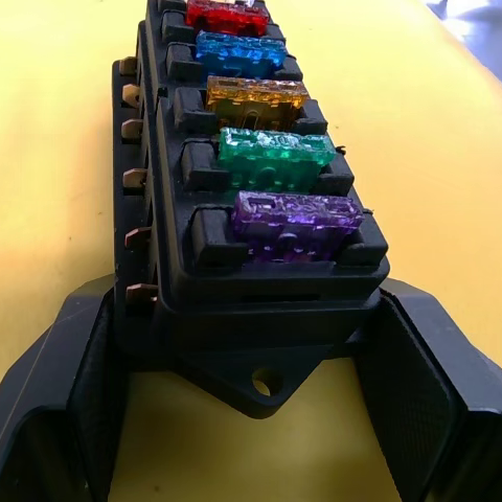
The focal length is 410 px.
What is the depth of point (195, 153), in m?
0.073
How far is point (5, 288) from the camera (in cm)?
9.4
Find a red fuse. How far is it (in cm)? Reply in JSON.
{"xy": [210, 16], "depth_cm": 10.4}
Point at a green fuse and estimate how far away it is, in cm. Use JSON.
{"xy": [270, 161], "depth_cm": 7.3}
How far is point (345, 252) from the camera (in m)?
0.066
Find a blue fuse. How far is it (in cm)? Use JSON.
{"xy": [226, 54], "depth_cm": 9.4}
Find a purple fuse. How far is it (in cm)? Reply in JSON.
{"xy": [284, 227], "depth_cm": 6.3}
